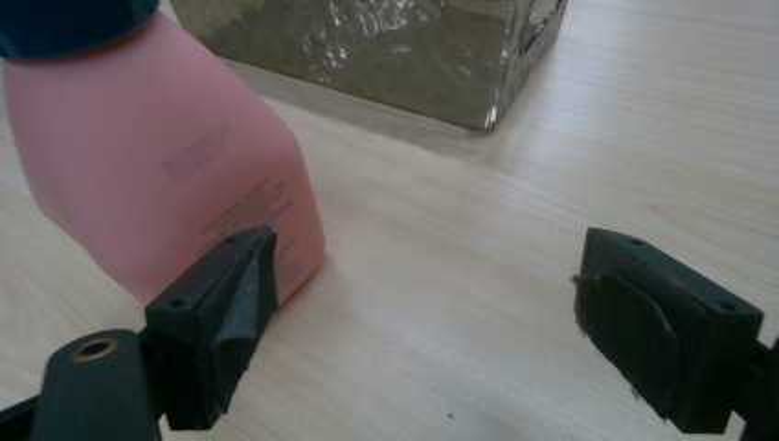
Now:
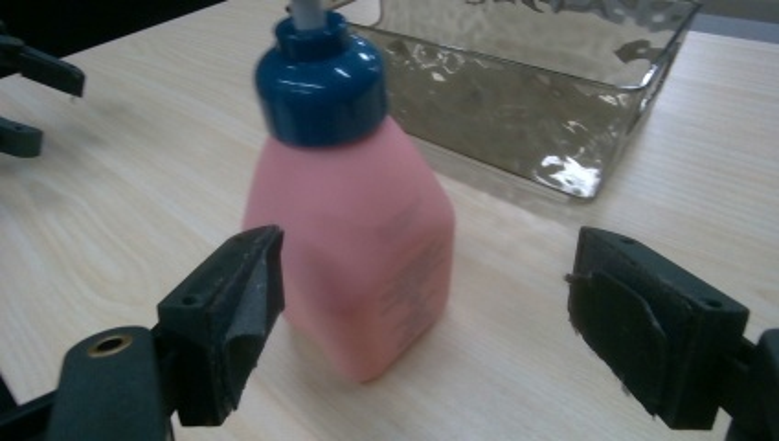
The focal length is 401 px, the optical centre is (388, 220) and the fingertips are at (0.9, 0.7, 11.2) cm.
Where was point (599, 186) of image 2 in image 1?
[498, 115]
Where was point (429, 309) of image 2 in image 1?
[293, 261]
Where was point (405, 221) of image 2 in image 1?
[209, 153]
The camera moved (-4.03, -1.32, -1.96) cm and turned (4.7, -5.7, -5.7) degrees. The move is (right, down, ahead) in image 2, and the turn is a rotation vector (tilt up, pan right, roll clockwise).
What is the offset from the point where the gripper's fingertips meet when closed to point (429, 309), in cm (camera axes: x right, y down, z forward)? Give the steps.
Match in image 1: (293, 261)
Lens distortion: small
Corrected for the turn = (293, 261) rotated by (-4.7, 5.7, 5.7) degrees = (328, 286)
Shift in x = 328 − 429 = -101 px
Pixels from centre = 328 − 388 = -60 px
Depth = (focal length × move right − pixels from centre × move ahead) / shift = (401 × (-4.03) − (-60) × (-1.96)) / (-101) = (-1616.03 − 117.6) / (-101) = -1733.63 / (-101) = 17.2 cm
Right of the camera = (x − centre x) × depth / focal length = (429 − 388) × 17.2 / 401 = 1.8 cm
Down from the camera = (y − centre y) × depth / focal length = (309 − 220) × 17.2 / 401 = 3.8 cm
Offset = (right, down, depth) − fingertips = (1.8, 3.8, 17.2) − (0.9, 0.7, 11.2) = (0.9, 3.1, 6.0) cm
Is that point where the fingertips would close? no
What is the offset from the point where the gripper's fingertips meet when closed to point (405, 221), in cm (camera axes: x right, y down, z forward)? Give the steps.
Match in image 1: (209, 153)
Lens distortion: small
Corrected for the turn = (209, 153) rotated by (-4.7, 5.7, 5.7) degrees = (262, 174)
Shift in x = 262 − 405 = -143 px
Pixels from centre = 262 − 388 = -126 px
Depth = (focal length × move right − pixels from centre × move ahead) / shift = (401 × (-4.03) − (-126) × (-1.96)) / (-143) = (-1616.03 − 246.96) / (-143) = -1862.99 / (-143) = 13.0 cm
Right of the camera = (x − centre x) × depth / focal length = (405 − 388) × 13.0 / 401 = 0.6 cm
Down from the camera = (y − centre y) × depth / focal length = (221 − 220) × 13.0 / 401 = 0.0 cm
Offset = (right, down, depth) − fingertips = (0.6, 0.0, 13.0) − (0.9, 0.7, 11.2) = (-0.3, -0.7, 1.8) cm
Is that point where the fingertips would close? no
